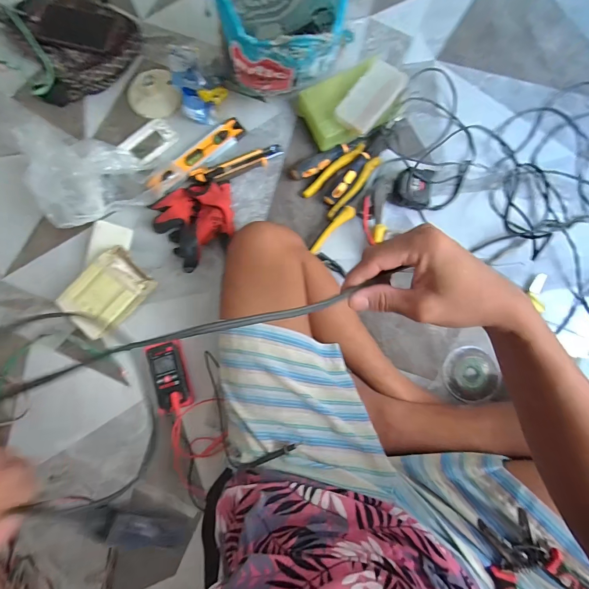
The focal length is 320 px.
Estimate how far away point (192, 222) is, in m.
0.546
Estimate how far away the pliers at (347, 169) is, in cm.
58.1
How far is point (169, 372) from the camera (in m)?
0.533
